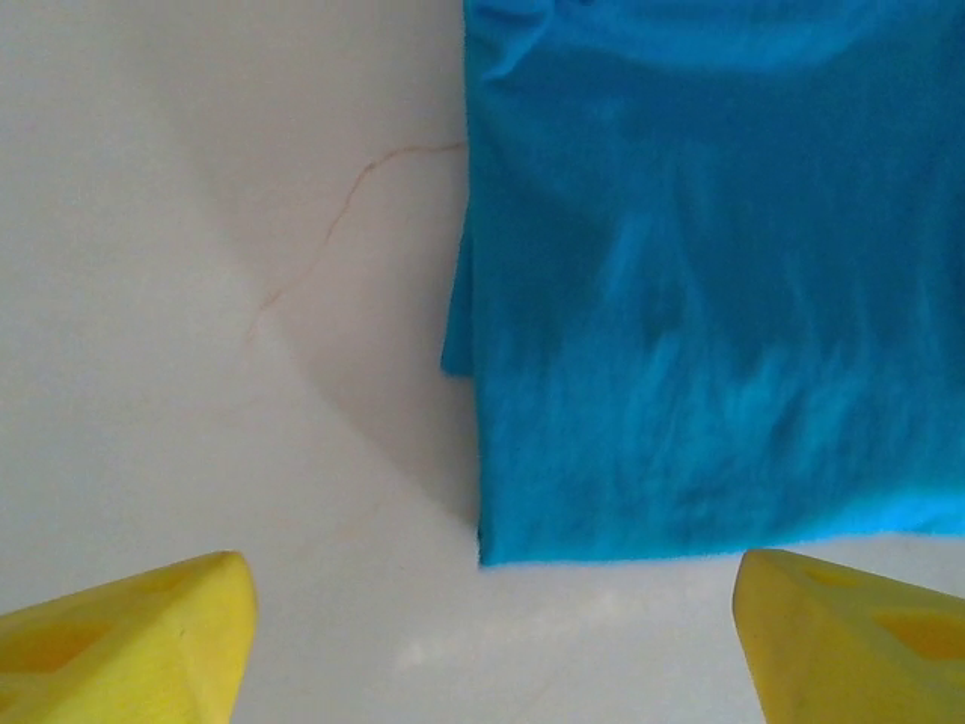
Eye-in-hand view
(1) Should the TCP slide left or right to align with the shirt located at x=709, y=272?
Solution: right
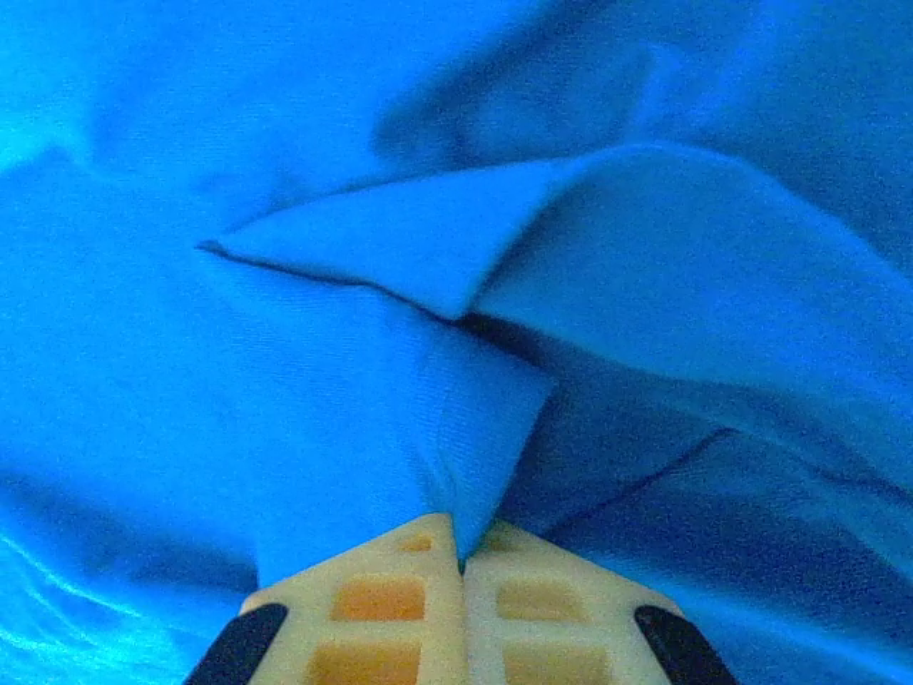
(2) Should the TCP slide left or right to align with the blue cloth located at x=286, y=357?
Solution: left
